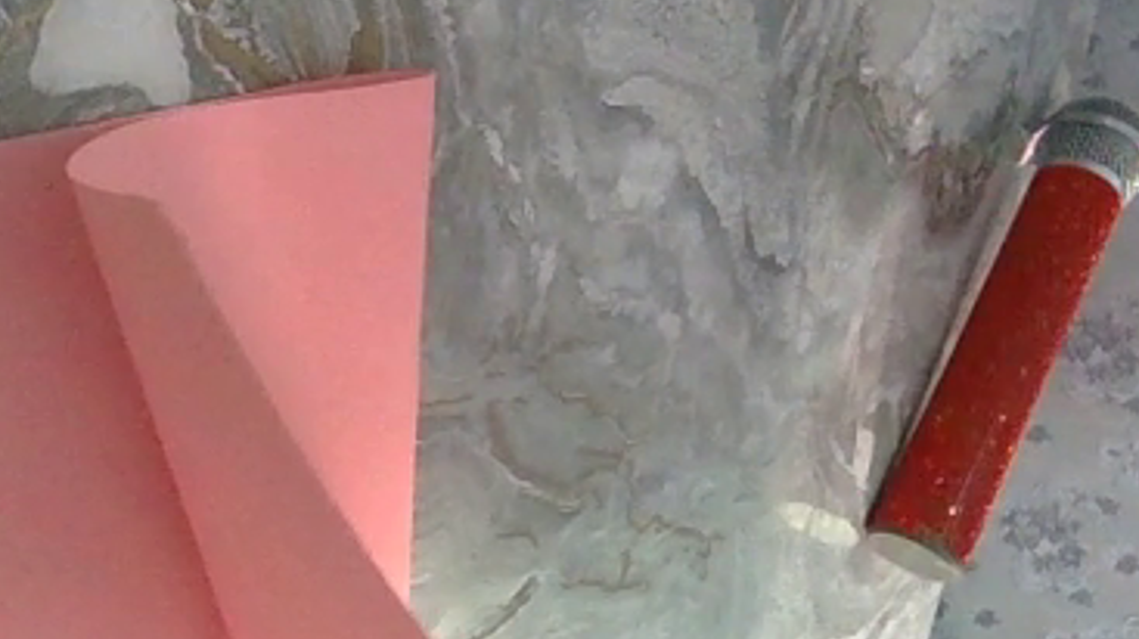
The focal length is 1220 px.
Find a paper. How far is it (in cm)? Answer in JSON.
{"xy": [57, 407], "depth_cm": 13.9}
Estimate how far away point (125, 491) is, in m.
0.149
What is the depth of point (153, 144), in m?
0.140
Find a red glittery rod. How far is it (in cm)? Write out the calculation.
Position in the image: (1090, 153)
Endpoints: (968, 314), (1055, 355)
Span in pixels = √((1055 - 968)² + (355 - 314)²) = 96 px
Physical span ≈ 3.7 cm
Distance = focal length × physical span / span in pixels = 1220 × 3.7 / 96 = 47.0 cm
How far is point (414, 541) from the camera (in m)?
0.210
